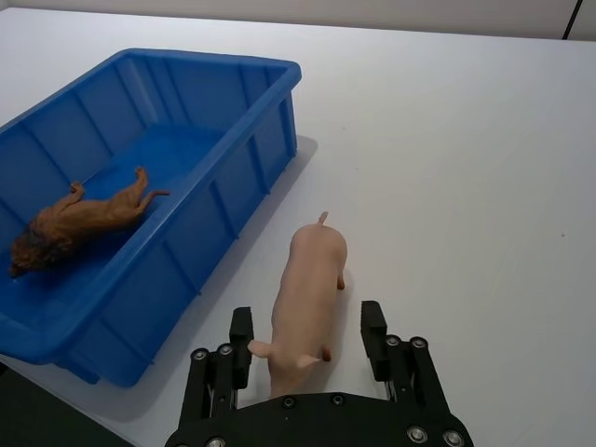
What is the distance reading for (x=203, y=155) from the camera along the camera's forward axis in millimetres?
323

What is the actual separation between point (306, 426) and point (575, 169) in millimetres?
275

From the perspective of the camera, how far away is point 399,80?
0.373m

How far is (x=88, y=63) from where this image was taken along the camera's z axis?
1.633 ft

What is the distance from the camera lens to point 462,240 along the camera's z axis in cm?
23.8

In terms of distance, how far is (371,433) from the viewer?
10.0 centimetres

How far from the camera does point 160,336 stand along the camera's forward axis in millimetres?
206

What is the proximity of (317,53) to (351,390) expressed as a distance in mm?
377

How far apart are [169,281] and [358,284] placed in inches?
4.31

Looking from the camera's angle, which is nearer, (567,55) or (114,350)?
(114,350)

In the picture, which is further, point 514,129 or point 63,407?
point 514,129

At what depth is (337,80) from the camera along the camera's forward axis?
0.388 m

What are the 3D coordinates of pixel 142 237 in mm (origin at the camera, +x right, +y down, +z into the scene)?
(-72, 6, 169)

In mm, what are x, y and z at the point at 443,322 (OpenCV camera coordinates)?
(82, 55, 203)

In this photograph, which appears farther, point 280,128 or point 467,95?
point 467,95

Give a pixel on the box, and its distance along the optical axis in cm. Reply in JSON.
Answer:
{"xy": [215, 206], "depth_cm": 22.0}

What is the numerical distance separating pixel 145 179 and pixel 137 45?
1.129 feet

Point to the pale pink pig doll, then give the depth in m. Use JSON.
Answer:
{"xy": [307, 280], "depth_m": 0.174}

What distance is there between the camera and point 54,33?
0.585 meters
